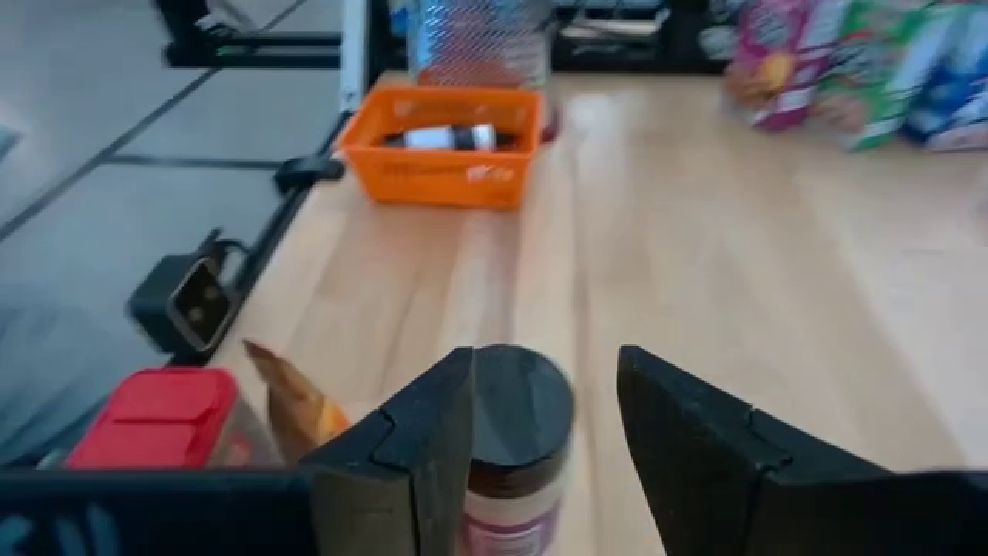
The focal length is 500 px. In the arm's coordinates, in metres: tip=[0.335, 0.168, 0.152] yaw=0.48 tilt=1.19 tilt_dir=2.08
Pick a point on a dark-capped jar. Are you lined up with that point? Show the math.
Dark-capped jar: pixel (514, 433)
Where the gripper would land, going straight down: (545, 472)
Gap right in the picture ≈ -0.009 m
Gap up in the picture ≈ 0.009 m
Picture right, in the arm's axes = (cos(yaw), sin(yaw)) = (cos(0.48), sin(0.48)) = (0.887, 0.462)
Picture up, in the arm's axes = (-sin(yaw), cos(yaw)) = (-0.462, 0.887)
Move = gap right × picture right + gap up × picture up = -0.009 × (0.887, 0.462) + 0.009 × (-0.462, 0.887) = (-0.012, 0.004) m
Goal = tip + move = (0.335, 0.168) + (-0.012, 0.004) = (0.323, 0.172) m
Length of the move = √((-0.012)² + 0.004²) = 0.013 m
Lined up (within 0.02 m)? 0.013 < 0.02, so yes
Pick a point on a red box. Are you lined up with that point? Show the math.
Red box: pixel (155, 414)
Where the gripper would land, going straight down: (545, 472)
Gap right in the picture ≈ -0.146 m
Gap up in the picture ≈ 0.034 m
Picture right, in the arm's axes = (cos(yaw), sin(yaw)) = (cos(0.48), sin(0.48)) = (0.887, 0.462)
Picture up, in the arm's axes = (-sin(yaw), cos(yaw)) = (-0.462, 0.887)
Move = gap right × picture right + gap up × picture up = -0.146 × (0.887, 0.462) + 0.034 × (-0.462, 0.887) = (-0.145, -0.037) m
Goal = tip + move = (0.335, 0.168) + (-0.145, -0.037) = (0.190, 0.131) m
Length of the move = √((-0.145)² + (-0.037)²) = 0.150 m
Lined up (within 0.02 m)? 0.150 ≥ 0.02, so no
